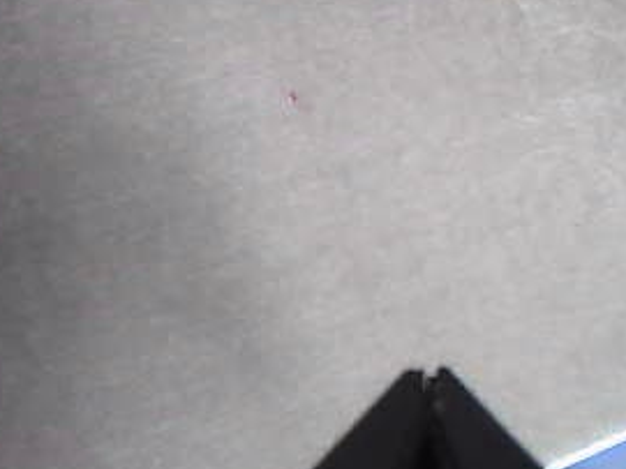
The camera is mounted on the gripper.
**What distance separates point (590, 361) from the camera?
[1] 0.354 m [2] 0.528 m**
1

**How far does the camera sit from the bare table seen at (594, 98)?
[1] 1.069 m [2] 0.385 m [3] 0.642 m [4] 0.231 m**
2

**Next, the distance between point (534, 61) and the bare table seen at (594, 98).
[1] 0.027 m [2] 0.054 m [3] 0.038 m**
1

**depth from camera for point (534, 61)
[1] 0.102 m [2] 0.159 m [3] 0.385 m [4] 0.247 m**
3

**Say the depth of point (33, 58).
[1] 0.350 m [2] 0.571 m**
1

